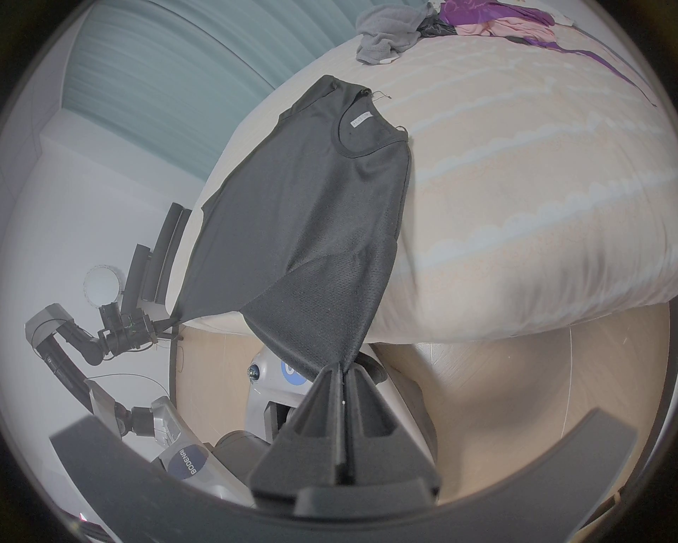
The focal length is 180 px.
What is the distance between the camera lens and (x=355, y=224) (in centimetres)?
16.2

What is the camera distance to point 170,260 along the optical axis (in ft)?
5.22

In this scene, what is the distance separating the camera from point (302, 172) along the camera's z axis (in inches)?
9.71

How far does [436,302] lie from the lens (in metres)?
0.12

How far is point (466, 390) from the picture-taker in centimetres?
34.9

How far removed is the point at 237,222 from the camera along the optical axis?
32.9cm

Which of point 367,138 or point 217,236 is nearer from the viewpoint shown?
point 367,138

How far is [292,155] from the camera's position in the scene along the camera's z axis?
28.4 cm

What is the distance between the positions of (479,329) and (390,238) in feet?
0.31

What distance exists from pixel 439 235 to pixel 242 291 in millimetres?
260

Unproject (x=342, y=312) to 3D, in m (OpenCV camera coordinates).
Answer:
(0.002, 0.029, 0.126)

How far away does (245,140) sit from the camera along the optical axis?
60.7 centimetres

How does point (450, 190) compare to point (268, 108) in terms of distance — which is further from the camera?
point (268, 108)

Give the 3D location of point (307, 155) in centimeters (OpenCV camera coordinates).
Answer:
(-4.8, -18.1, 25.4)

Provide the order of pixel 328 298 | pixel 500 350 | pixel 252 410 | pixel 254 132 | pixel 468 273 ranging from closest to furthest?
pixel 468 273
pixel 328 298
pixel 500 350
pixel 252 410
pixel 254 132

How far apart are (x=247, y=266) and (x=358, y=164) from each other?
210 millimetres

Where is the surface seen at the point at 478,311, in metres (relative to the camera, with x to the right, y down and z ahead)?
(0.095, 0.027, 0.104)

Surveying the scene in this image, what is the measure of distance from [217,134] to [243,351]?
2071 mm

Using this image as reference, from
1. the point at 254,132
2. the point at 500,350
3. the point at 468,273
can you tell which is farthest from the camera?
the point at 254,132

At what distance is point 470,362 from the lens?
369mm

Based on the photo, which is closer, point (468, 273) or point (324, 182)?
point (468, 273)

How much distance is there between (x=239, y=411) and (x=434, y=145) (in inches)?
51.53

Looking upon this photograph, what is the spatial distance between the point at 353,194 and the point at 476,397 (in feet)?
1.74
